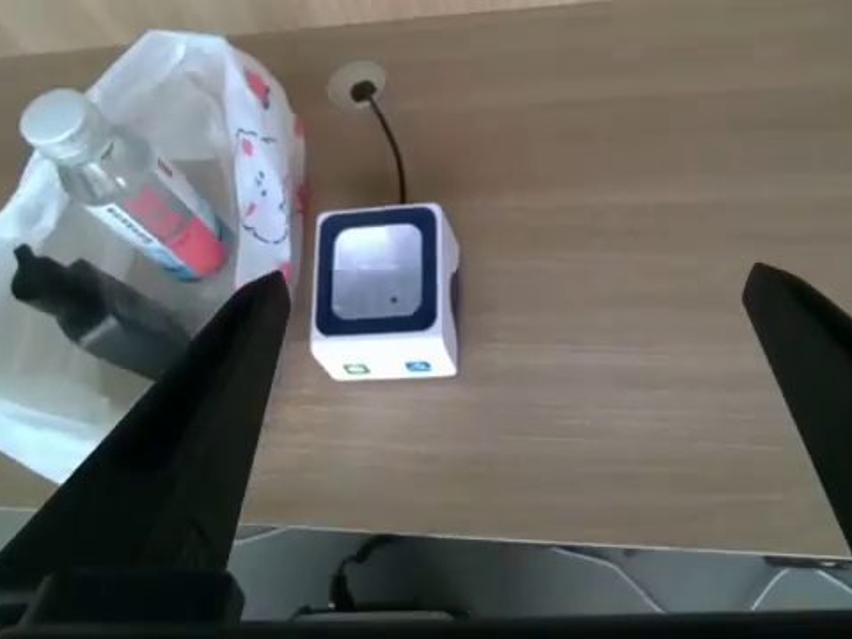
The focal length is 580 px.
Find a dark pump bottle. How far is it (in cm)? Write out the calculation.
Pixel: (112, 322)
Opposite edges: (75, 341), (112, 279)
Span in pixels = sqrt((112 - 75)**2 + (341 - 279)**2) = 72 px
Actual span ~ 4.8 cm
Depth = focal length * actual span / span in pixels = 580 * 4.8 / 72 = 38.7 cm
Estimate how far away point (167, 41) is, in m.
0.381
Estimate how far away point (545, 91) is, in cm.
51.8
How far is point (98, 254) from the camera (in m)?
0.476
